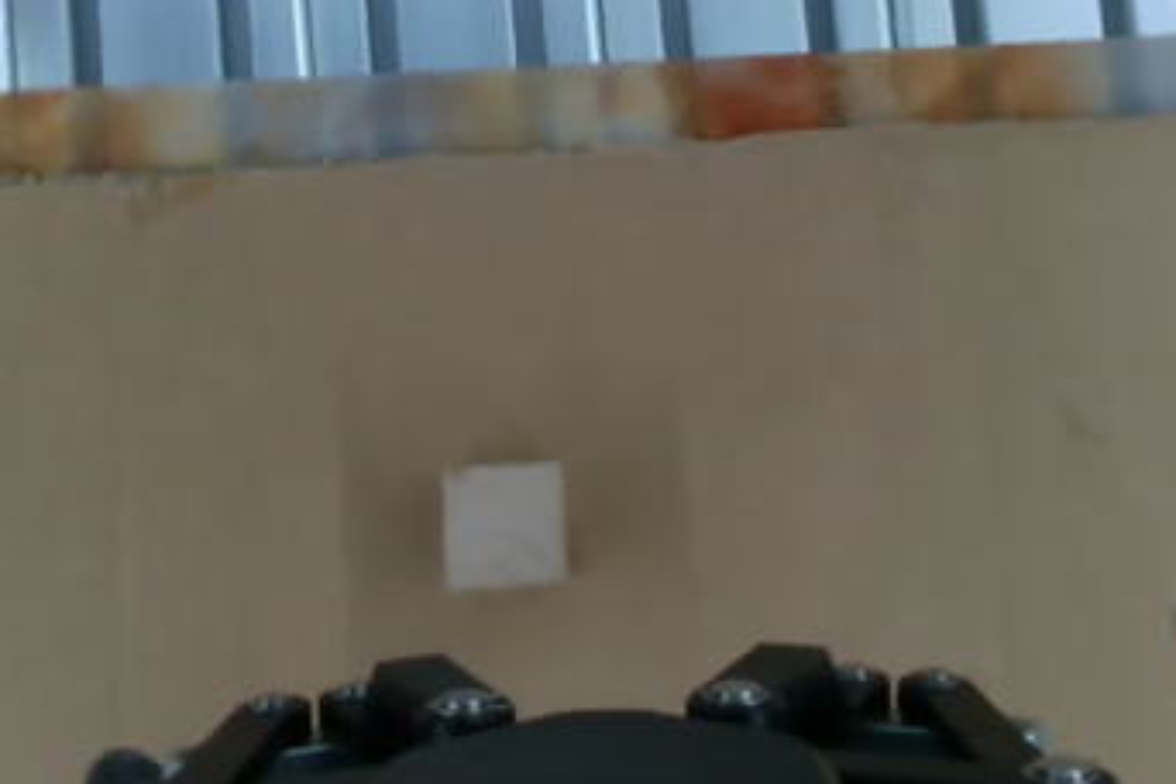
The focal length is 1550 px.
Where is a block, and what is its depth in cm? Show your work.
Location: (503, 496)
Opposite edges: (443, 529), (564, 523)
Size in the image = sqrt((564 - 443)^2 + (529 - 523)^2) = 121 px
Actual size: about 2.8 cm
Distance = focal length * actual size / size in the image = 1550 * 2.8 / 121 = 35.9 cm
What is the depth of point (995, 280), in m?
0.405
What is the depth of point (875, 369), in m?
0.401
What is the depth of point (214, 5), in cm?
42.1
